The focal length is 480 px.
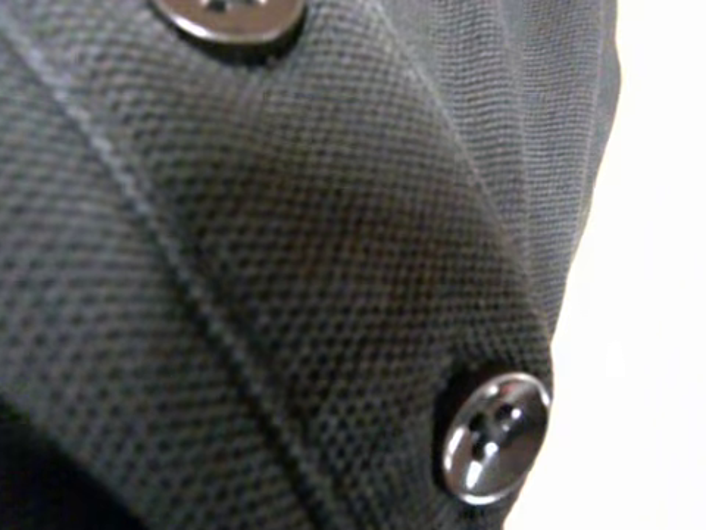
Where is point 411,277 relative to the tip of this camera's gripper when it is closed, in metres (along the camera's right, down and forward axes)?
(0.008, -0.032, -0.024)

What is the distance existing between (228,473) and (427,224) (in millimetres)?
44

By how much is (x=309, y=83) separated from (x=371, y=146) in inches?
0.48

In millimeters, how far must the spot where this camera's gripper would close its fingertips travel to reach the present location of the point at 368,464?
30

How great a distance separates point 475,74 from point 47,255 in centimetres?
7.9

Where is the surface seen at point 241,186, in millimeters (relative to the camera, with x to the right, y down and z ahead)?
(-14, -10, 61)

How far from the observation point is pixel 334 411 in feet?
0.212

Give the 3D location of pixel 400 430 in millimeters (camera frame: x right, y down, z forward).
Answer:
(7, 24, 68)

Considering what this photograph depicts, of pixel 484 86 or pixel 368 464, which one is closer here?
pixel 368 464

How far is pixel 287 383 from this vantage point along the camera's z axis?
6.2 cm

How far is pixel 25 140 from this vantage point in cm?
5.2

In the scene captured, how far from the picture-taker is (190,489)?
5.7 cm

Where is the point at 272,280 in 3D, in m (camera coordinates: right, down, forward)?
(-0.010, 0.002, 0.062)

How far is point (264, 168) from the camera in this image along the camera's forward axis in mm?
63

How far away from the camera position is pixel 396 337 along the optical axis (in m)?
0.070

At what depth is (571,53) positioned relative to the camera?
117mm

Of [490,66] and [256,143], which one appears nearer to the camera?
[256,143]

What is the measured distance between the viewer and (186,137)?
0.058 meters

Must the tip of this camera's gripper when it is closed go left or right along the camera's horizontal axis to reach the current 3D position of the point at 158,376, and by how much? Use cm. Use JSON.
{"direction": "left", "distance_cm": 2.3}

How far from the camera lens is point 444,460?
6.9 centimetres

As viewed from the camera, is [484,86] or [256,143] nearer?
[256,143]

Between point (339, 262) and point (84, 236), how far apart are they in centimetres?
3.1
